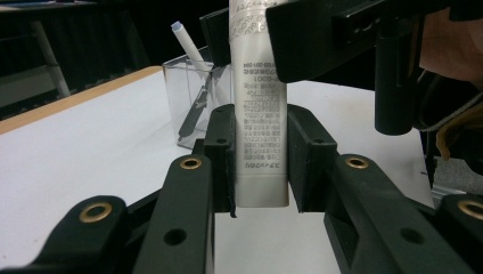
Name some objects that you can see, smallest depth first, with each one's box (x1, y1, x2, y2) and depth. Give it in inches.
- clear plastic container: [163, 48, 234, 148]; 10.2 in
- white marker pen: [171, 21, 211, 72]; 10.5 in

